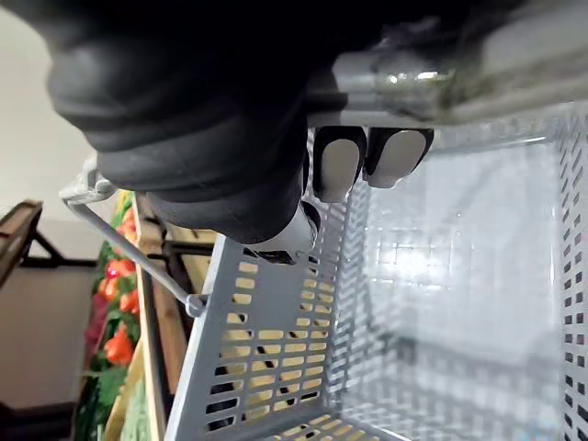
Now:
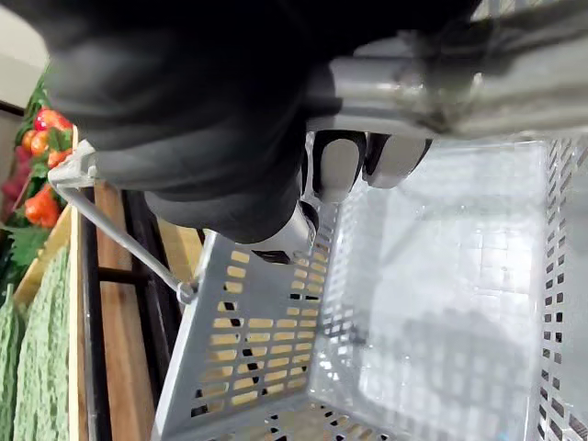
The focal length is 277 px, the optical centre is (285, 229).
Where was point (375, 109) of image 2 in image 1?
on the gripper
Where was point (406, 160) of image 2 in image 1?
on the gripper
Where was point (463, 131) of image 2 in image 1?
on the gripper
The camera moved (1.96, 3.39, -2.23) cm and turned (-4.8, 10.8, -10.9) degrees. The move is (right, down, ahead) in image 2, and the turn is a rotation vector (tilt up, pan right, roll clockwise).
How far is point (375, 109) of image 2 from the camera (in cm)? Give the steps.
Same point in image 1: it moves with the camera, so can't triangulate
Estimated depth: about 6.2 cm
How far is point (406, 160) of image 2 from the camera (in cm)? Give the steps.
Same point in image 1: it moves with the camera, so can't triangulate
Estimated depth: about 8.3 cm
